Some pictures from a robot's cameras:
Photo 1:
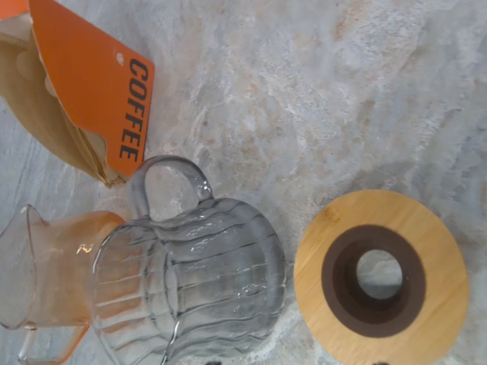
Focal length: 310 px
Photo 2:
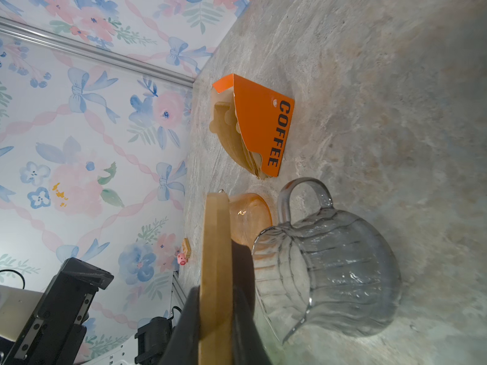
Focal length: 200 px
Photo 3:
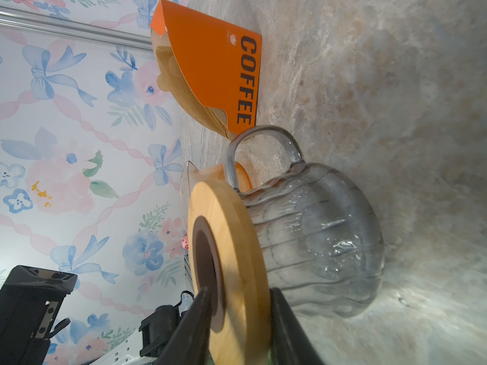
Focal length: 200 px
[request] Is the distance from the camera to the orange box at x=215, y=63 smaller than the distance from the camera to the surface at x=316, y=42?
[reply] no
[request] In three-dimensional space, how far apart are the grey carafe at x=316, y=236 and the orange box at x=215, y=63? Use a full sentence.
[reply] The estimated distance from the orange box at x=215, y=63 to the grey carafe at x=316, y=236 is 7.3 inches.
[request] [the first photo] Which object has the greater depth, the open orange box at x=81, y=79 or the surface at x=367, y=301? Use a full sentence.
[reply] Measured from the camera, the farther of the open orange box at x=81, y=79 and the surface at x=367, y=301 is the open orange box at x=81, y=79.
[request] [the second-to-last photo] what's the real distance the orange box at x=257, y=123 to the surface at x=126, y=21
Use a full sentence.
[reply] A straight line from the orange box at x=257, y=123 to the surface at x=126, y=21 would be 22.5 inches long.
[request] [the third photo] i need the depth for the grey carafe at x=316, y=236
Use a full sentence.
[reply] The grey carafe at x=316, y=236 has a depth from the camera of 4.6 inches.
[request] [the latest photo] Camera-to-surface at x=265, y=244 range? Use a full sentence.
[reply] Measured from the camera, the surface at x=265, y=244 is 4.3 inches away.
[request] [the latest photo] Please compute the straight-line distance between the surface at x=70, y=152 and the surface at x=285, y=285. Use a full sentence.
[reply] The actual distance between the surface at x=70, y=152 and the surface at x=285, y=285 is close to 30.3 inches.
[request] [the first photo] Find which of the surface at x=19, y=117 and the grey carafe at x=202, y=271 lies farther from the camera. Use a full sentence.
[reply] When the surface at x=19, y=117 and the grey carafe at x=202, y=271 are compared by camera distance, the farther is the surface at x=19, y=117.
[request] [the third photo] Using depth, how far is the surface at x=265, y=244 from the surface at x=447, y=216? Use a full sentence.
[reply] In the real scene, the surface at x=265, y=244 and the surface at x=447, y=216 are separated by 3.7 inches, point to point.
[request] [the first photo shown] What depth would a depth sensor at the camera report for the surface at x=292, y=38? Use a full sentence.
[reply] Looking through the camera, the surface at x=292, y=38 is about 9.9 inches away.
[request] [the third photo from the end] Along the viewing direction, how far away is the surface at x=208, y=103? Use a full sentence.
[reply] The estimated depth of the surface at x=208, y=103 from the camera is 11.6 inches.
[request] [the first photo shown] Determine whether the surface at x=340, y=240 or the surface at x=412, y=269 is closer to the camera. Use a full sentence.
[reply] Between the surface at x=340, y=240 and the surface at x=412, y=269, the one closer to the camera is the surface at x=412, y=269.
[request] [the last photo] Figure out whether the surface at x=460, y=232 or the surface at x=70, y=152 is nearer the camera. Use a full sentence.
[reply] In the comparison between the surface at x=70, y=152 and the surface at x=460, y=232, the closer to the camera is the surface at x=460, y=232.
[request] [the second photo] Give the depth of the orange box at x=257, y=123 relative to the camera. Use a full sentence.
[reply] The distance from the camera to the orange box at x=257, y=123 is 10.8 inches.
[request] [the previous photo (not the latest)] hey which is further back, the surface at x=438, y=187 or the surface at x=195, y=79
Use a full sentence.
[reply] Seen from the camera, of the surface at x=438, y=187 and the surface at x=195, y=79 the further one is the surface at x=195, y=79.
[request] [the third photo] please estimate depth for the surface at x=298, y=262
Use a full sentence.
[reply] The depth of the surface at x=298, y=262 is 4.5 inches.
